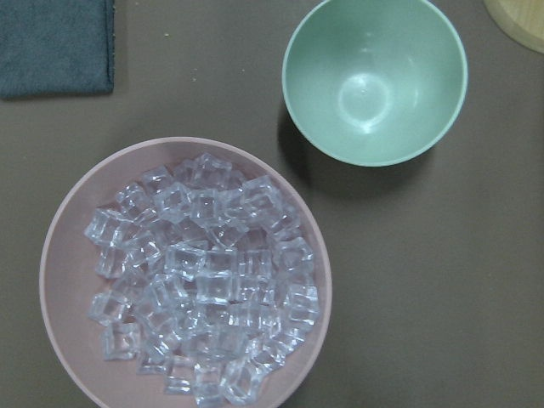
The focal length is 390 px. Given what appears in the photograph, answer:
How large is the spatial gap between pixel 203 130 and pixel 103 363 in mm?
207

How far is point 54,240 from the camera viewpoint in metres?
0.269

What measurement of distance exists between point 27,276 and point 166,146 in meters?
0.223

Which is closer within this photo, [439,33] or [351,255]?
[439,33]

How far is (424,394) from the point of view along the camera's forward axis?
13.21 inches

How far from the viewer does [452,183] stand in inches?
13.28

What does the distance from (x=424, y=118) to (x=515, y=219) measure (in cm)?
11.9

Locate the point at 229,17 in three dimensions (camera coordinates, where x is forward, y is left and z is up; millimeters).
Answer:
(359, 39, 170)

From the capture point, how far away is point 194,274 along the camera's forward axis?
0.306 meters

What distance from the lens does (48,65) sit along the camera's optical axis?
1.190 ft

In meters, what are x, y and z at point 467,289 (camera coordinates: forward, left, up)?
(0.334, -0.165, -0.074)

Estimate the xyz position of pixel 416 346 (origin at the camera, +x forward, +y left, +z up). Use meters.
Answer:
(0.337, -0.123, -0.123)

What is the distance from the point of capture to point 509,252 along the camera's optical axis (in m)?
0.332

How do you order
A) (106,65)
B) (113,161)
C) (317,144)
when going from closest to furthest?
(113,161), (317,144), (106,65)

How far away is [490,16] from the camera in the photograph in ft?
1.106

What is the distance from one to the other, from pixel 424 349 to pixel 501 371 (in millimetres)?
65

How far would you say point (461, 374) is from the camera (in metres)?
0.333

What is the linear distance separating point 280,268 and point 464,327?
17.2cm

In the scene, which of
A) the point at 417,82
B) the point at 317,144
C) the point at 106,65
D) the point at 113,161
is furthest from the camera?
the point at 106,65

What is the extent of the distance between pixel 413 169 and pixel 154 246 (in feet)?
0.740

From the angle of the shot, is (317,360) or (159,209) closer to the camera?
(159,209)

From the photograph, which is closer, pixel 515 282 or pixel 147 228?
pixel 147 228

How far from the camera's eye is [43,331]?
0.373 meters
